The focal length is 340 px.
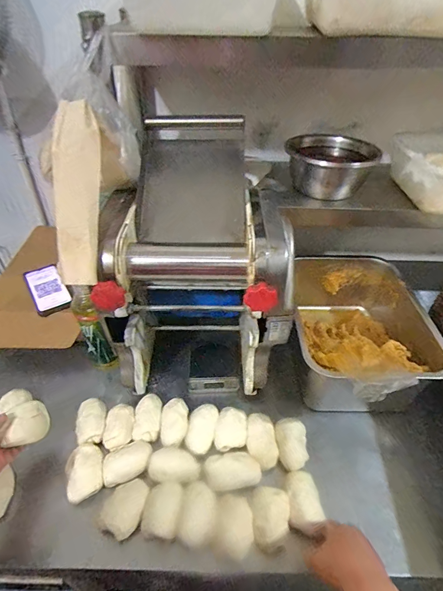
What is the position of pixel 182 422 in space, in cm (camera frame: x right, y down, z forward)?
(-7.1, 23.1, 62.6)

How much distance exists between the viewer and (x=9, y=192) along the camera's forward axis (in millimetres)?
1092

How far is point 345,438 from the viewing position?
24.78 inches

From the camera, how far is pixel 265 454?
1.943ft

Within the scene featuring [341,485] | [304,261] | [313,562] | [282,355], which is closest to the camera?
[313,562]

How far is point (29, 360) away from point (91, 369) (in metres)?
0.128

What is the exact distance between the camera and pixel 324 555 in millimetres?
417

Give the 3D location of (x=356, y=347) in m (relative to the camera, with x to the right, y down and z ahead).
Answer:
(0.250, 0.096, 0.636)

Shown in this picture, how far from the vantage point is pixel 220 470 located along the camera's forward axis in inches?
22.35

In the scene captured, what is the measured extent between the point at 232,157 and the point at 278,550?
2.190 feet

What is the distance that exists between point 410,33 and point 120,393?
0.770m

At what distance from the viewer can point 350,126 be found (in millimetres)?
870

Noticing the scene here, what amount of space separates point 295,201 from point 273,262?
297 millimetres

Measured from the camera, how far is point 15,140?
33.94 inches

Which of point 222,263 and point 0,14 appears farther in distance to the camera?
point 0,14

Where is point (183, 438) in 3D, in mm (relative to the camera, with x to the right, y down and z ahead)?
(-68, 254, 615)

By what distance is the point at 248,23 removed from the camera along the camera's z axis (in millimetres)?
611

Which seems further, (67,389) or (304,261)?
(304,261)

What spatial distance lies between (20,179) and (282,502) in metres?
1.082

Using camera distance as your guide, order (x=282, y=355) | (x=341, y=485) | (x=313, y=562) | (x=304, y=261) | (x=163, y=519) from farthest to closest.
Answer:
(x=304, y=261) → (x=282, y=355) → (x=341, y=485) → (x=163, y=519) → (x=313, y=562)

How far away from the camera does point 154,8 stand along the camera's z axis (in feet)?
1.806

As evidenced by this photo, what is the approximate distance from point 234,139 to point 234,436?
0.550 metres

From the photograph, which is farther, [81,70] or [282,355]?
[282,355]
